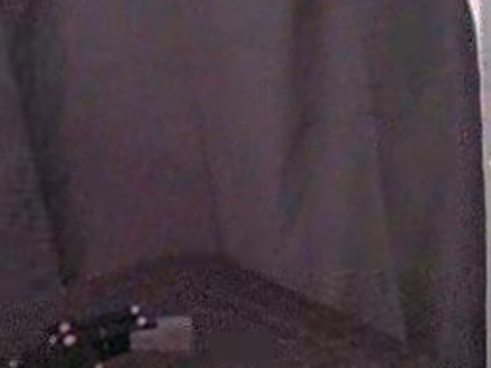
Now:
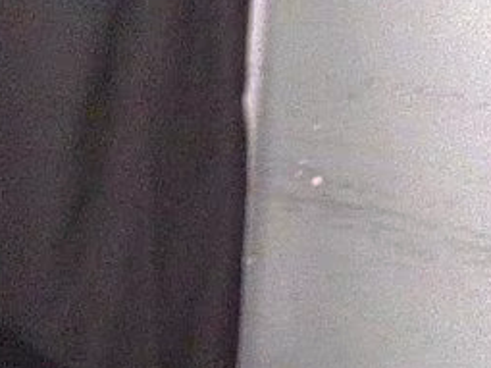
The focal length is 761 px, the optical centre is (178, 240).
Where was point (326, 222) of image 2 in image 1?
out of view
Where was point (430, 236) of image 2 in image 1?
out of view
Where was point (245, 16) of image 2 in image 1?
out of view
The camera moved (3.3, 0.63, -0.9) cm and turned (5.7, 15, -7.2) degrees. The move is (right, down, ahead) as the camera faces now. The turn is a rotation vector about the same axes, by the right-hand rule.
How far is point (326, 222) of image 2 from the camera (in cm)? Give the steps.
In image 1: out of view, so can't triangulate
Depth by eye ~ 84.9 cm
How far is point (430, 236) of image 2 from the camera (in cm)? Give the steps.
In image 1: out of view, so can't triangulate
Depth by eye ~ 75.5 cm
